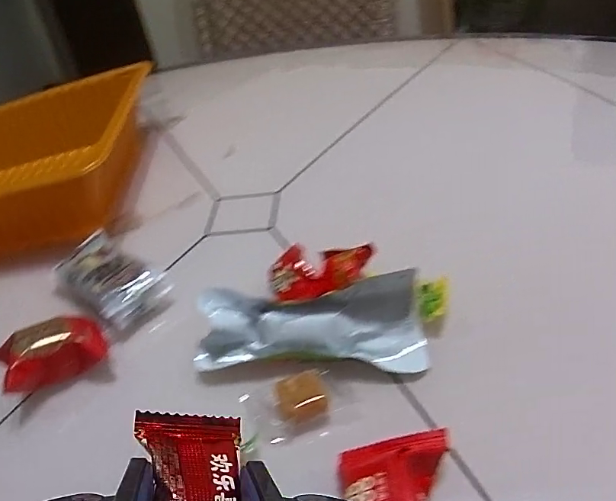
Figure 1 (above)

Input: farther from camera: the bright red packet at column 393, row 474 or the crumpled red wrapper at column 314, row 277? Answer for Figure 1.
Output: the crumpled red wrapper
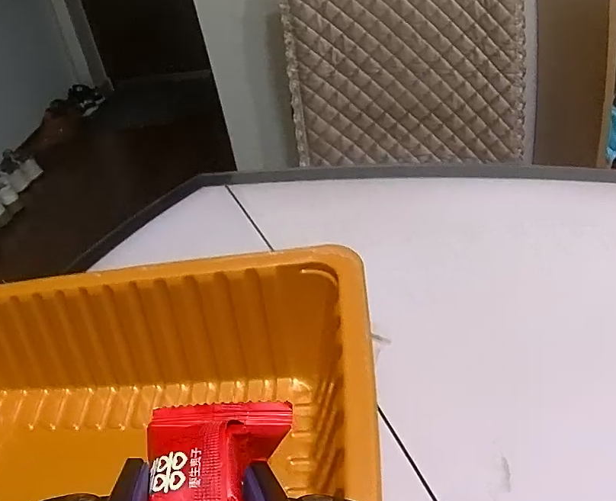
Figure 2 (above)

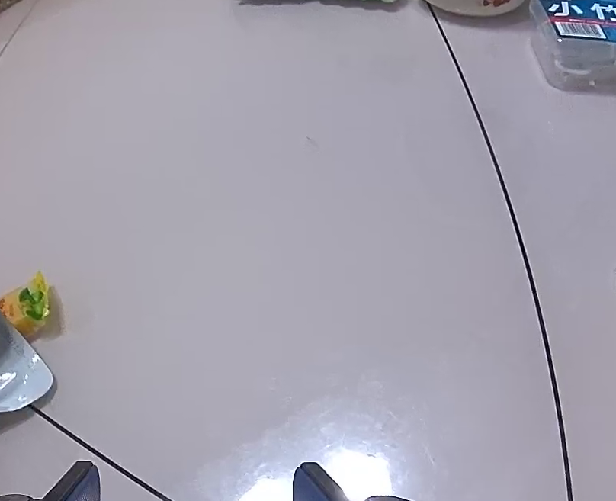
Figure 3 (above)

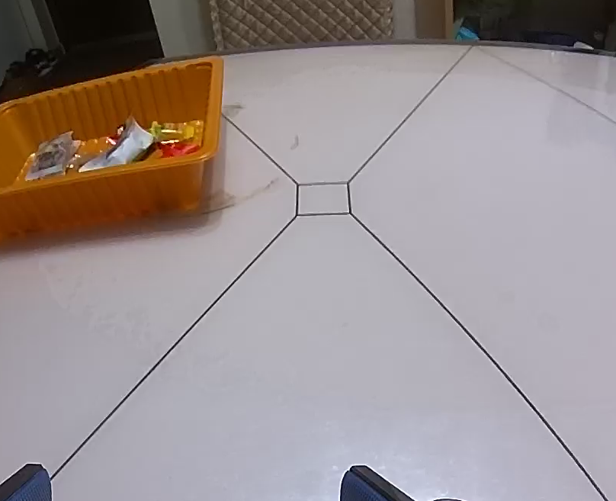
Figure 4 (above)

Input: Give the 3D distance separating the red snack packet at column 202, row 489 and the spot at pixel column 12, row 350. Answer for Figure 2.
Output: roughly 23.2 cm
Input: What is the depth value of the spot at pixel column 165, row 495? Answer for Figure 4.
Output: roughly 29.9 cm
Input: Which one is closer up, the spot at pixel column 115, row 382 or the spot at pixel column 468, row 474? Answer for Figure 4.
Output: the spot at pixel column 468, row 474
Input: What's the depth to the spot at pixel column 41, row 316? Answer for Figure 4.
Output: roughly 41.6 cm
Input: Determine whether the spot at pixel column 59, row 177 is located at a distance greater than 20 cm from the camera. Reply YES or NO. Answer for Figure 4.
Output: YES
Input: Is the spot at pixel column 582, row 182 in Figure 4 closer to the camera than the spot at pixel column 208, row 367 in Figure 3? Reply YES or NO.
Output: NO
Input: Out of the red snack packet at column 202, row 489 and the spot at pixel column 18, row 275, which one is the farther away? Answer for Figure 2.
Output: the spot at pixel column 18, row 275
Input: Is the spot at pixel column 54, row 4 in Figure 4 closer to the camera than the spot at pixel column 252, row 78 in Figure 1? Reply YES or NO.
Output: NO
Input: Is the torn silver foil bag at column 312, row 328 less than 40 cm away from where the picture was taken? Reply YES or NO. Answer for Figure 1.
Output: YES
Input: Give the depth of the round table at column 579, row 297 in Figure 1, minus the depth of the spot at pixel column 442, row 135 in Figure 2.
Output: -74.5 cm
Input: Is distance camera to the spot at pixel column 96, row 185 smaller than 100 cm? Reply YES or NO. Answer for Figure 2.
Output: NO
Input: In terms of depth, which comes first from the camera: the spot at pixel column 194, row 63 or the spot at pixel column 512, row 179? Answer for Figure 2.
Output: the spot at pixel column 512, row 179
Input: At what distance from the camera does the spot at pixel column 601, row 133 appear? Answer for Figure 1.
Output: roughly 44.4 cm
